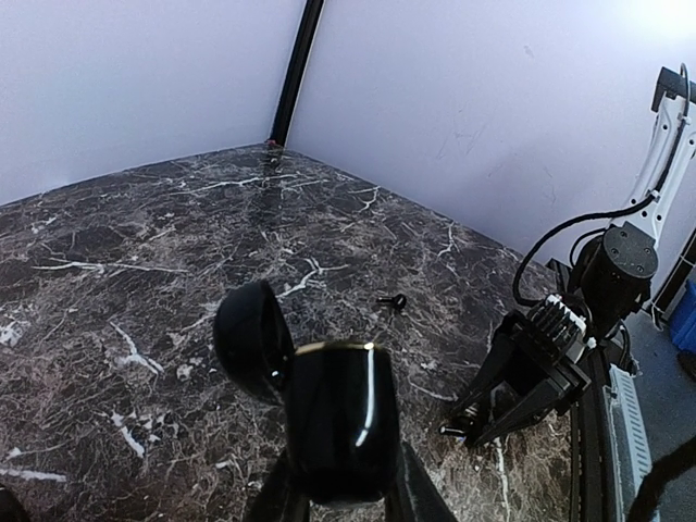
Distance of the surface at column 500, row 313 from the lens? 46.6 centimetres
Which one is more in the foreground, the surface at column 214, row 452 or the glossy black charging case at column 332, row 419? The glossy black charging case at column 332, row 419
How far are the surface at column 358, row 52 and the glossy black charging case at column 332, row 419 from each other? 87.5 centimetres
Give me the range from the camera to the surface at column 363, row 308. 39.6 centimetres
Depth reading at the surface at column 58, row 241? 33.1 centimetres
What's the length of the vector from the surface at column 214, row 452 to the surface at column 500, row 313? 39.5 centimetres
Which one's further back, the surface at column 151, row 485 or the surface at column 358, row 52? The surface at column 358, row 52
